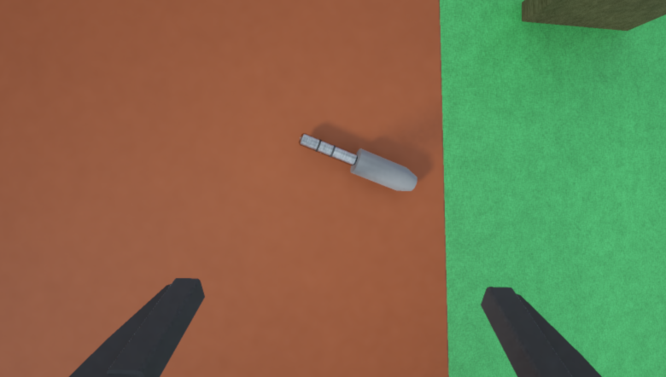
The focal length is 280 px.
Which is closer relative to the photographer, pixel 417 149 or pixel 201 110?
pixel 201 110

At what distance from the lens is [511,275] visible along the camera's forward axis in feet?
3.822

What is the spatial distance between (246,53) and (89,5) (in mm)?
67

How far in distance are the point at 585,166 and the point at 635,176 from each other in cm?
30.1

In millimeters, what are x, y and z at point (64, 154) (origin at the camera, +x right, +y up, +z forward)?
(-117, 15, 124)

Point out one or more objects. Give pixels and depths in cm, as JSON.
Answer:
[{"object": "plug", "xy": [365, 164], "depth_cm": 13.5}]

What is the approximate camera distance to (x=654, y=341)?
132.8 cm

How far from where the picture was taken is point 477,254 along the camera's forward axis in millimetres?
1132

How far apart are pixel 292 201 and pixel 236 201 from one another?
2.7 cm

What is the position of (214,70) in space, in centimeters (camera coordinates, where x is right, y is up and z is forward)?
(-5.6, 5.6, 13.3)

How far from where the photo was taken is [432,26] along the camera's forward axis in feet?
0.500

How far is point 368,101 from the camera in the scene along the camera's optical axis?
0.148m

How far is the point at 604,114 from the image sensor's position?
4.011ft

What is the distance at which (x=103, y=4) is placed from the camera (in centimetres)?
12.4

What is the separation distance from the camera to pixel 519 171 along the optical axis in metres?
1.153

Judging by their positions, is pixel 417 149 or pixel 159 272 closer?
pixel 159 272

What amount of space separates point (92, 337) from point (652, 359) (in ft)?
7.217
